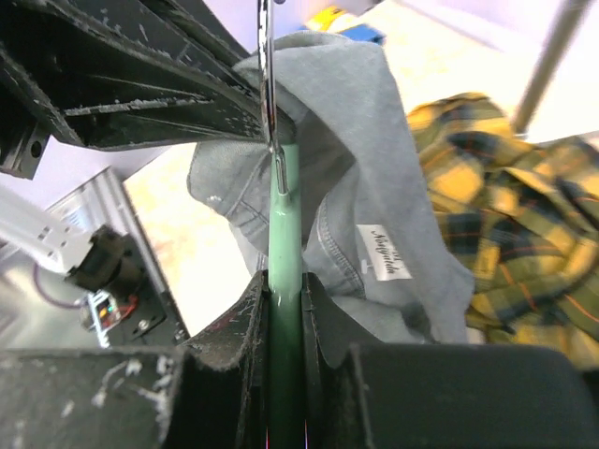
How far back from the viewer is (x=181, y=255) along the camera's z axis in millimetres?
631

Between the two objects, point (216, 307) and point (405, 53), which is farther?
point (405, 53)

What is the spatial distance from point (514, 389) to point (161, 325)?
23.79 inches

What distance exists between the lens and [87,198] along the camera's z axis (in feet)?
2.53

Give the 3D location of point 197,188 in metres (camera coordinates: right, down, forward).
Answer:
(-0.044, -0.017, 0.161)

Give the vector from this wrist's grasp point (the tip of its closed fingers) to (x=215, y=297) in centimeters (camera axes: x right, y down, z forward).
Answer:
(-12.7, 9.0, 42.4)

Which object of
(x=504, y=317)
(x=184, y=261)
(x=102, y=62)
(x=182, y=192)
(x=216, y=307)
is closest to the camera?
(x=102, y=62)

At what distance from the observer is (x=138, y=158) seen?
812 millimetres

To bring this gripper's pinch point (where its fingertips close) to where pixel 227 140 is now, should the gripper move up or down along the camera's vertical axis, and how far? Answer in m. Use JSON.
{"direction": "up", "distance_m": 0.055}

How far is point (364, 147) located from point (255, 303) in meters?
0.06

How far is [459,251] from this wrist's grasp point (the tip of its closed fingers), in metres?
0.34

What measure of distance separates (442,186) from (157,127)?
41.6 cm

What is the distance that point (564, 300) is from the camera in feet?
1.25

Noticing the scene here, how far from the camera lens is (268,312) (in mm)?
110

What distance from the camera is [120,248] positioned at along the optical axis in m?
0.55

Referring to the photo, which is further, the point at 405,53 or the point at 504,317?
the point at 405,53

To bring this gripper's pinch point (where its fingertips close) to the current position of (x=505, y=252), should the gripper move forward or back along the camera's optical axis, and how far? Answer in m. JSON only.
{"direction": "forward", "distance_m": 0.269}

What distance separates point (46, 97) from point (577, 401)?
14.0 cm

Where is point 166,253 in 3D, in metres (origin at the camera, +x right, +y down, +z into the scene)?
(-0.235, 0.045, 0.644)

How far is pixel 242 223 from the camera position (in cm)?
16.7

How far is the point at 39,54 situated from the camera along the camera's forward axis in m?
0.10

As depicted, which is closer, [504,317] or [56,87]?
[56,87]

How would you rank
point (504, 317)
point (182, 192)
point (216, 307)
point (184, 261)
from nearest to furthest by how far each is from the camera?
point (504, 317) < point (216, 307) < point (184, 261) < point (182, 192)

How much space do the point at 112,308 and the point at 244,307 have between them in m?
0.59

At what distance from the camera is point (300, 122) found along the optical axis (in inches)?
5.85

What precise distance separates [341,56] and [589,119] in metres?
0.57

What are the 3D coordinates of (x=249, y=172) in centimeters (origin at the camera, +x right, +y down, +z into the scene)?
(-2.1, -2.3, 15.5)
